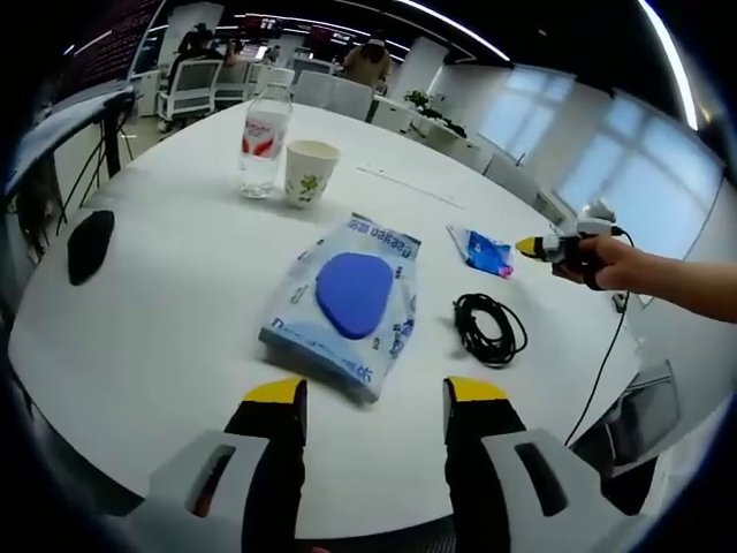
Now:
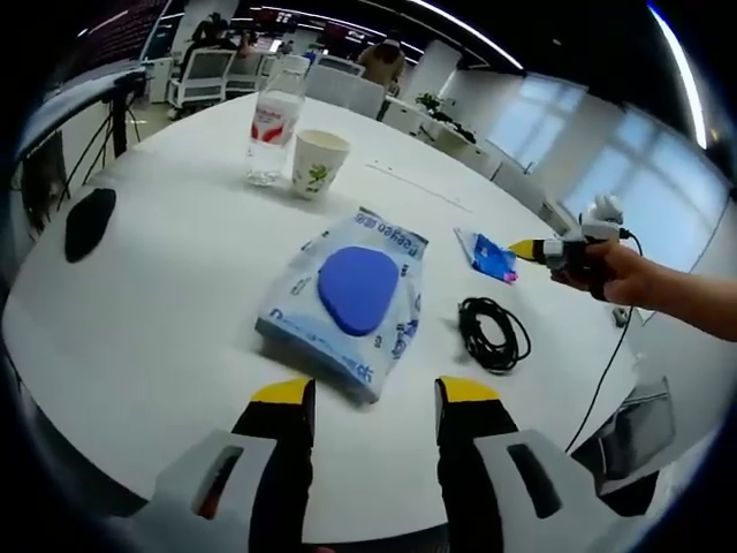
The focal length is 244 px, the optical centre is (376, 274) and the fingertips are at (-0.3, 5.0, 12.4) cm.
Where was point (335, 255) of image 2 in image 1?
[331, 262]
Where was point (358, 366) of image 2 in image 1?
[357, 367]
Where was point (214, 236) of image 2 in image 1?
[213, 251]
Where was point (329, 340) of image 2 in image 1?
[329, 344]
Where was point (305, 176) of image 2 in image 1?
[297, 186]
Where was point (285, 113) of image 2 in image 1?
[273, 126]
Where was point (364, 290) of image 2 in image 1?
[360, 295]
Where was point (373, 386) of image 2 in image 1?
[373, 386]
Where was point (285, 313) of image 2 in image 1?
[285, 322]
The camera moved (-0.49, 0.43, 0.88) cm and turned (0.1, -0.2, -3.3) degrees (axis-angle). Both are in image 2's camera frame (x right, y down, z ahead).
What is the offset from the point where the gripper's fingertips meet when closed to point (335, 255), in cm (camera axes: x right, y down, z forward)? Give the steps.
Same point in image 1: (331, 262)
Lens distortion: small
With the camera's turn undone = (331, 262) rotated by (-0.1, 0.2, 3.3) degrees = (333, 260)
Parallax in y = 260 - 255 = 5 px, too small to triangulate
Depth by eye ~ 23.7 cm
Right of the camera = (x - centre x) * depth / focal length = (335 - 376) * 23.7 / 244 = -4.0 cm
Down from the camera = (y - centre y) * depth / focal length = (255 - 274) * 23.7 / 244 = -1.8 cm
Offset = (right, down, depth) - fingertips = (-4.0, -1.8, 23.7) - (-0.3, 5.0, 12.4) = (-3.7, -6.8, 11.3) cm
Between the fingers? no
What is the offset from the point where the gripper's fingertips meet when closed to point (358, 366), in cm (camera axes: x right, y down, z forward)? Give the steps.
Same point in image 1: (357, 367)
Lens distortion: small
With the camera's turn undone = (357, 367) rotated by (-0.1, 0.2, 3.3) degrees = (353, 366)
Parallax in x = 353 - 358 = -5 px, too small to triangulate
Depth by eye ~ 17.2 cm
Right of the camera ~ -1.3 cm
Down from the camera ~ 6.8 cm
Offset = (right, down, depth) - fingertips = (-1.3, 6.8, 17.2) - (-0.3, 5.0, 12.4) = (-1.0, 1.8, 4.8) cm
Between the fingers? no
